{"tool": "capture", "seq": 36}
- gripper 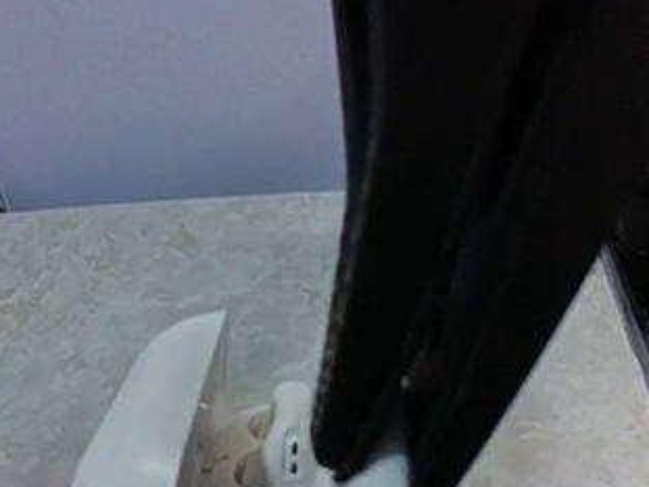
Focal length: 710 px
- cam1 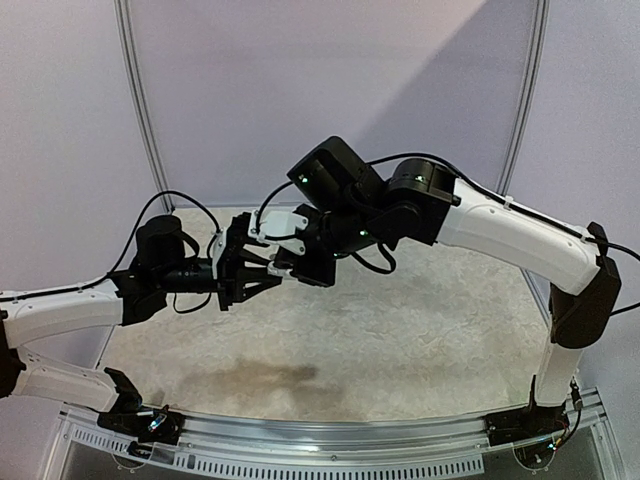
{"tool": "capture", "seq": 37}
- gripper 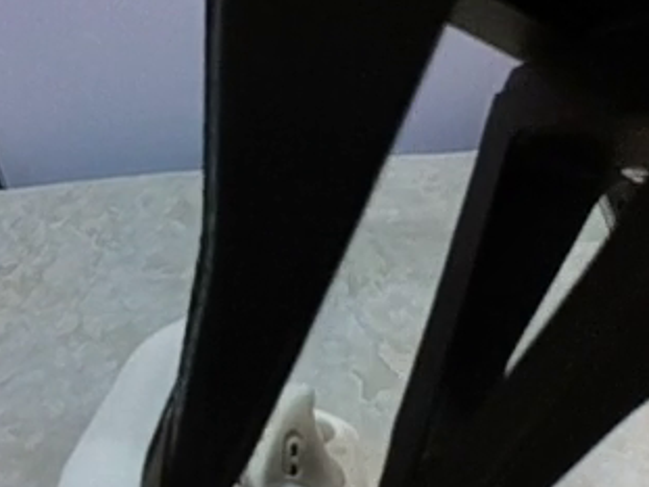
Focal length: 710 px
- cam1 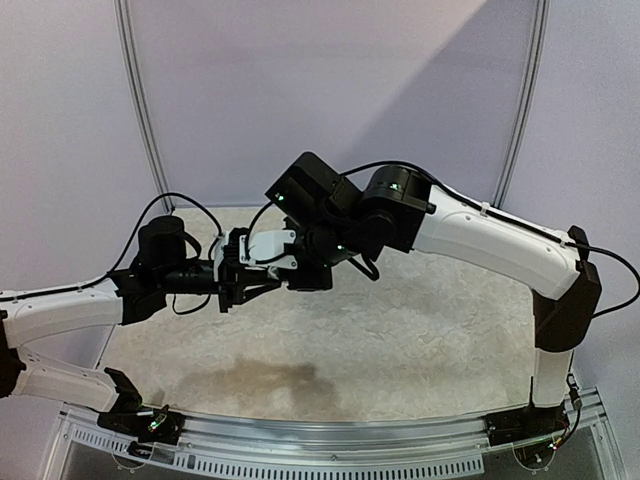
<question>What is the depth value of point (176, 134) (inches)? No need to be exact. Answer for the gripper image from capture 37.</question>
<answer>33</answer>
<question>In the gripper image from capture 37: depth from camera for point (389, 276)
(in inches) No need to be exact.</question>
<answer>22</answer>
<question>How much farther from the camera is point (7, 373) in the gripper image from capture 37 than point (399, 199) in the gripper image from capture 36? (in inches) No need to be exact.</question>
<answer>18</answer>
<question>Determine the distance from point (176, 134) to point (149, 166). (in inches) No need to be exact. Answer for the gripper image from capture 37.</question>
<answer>2</answer>
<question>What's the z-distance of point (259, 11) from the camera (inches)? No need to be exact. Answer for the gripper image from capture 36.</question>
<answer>29</answer>
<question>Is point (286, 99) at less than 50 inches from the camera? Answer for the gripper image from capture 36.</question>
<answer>yes</answer>
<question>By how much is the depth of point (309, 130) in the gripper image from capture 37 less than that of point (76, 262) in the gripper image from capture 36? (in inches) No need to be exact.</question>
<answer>25</answer>
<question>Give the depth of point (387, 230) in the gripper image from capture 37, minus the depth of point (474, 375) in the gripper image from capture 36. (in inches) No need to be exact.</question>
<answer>22</answer>
